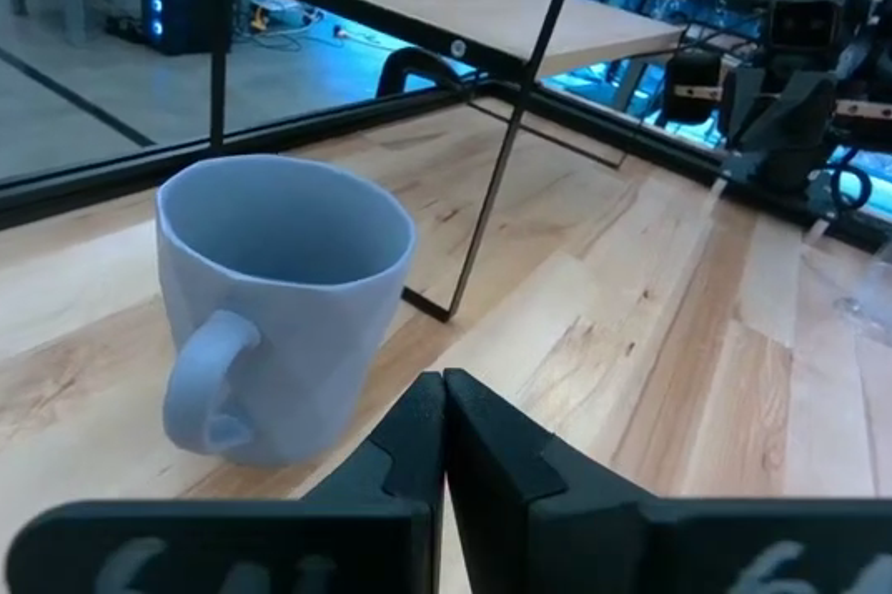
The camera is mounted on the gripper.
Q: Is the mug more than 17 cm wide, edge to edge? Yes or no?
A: No.
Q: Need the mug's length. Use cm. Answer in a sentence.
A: I make the mug about 12.1 cm.
